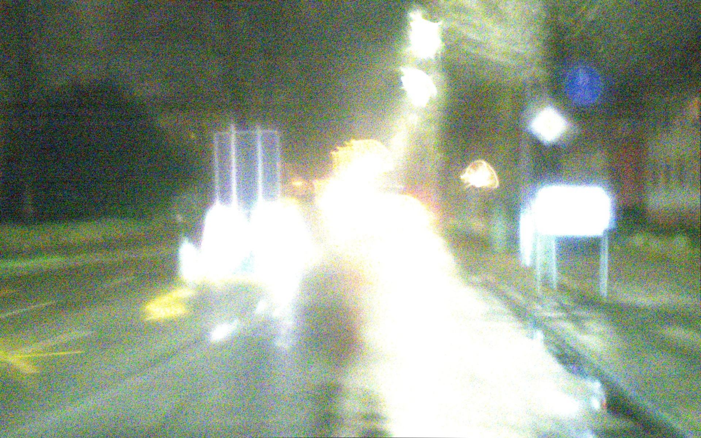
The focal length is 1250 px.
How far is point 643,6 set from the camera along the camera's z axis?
65.8 ft

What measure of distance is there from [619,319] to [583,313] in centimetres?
112

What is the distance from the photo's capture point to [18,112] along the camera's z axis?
5153cm

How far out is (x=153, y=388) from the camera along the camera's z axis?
1041cm

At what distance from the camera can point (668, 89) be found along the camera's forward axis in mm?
18717

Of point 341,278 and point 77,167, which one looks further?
point 77,167

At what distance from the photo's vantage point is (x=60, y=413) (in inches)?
359

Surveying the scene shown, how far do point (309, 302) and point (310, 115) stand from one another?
3.75 metres

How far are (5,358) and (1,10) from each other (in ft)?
146

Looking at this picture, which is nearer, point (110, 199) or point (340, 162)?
point (340, 162)

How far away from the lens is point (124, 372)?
1137 cm

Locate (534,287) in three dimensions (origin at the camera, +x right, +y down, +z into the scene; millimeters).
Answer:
(3043, 1187, 20431)

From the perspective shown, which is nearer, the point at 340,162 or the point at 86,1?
the point at 340,162

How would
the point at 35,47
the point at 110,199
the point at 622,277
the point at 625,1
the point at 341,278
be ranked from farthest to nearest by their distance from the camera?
the point at 110,199 > the point at 35,47 > the point at 341,278 > the point at 625,1 > the point at 622,277

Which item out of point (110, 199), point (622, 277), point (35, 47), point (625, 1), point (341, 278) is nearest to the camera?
point (622, 277)

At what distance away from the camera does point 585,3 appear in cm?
2034

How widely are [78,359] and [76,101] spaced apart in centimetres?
4112

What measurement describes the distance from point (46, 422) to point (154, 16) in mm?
33512

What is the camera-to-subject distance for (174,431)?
8.63 meters

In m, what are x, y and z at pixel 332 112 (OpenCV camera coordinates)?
(-0.32, -2.04, 25.09)

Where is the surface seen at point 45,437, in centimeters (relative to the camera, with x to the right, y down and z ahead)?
(-200, 146, 826)

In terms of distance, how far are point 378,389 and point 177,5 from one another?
3207 cm

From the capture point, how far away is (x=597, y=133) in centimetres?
1888
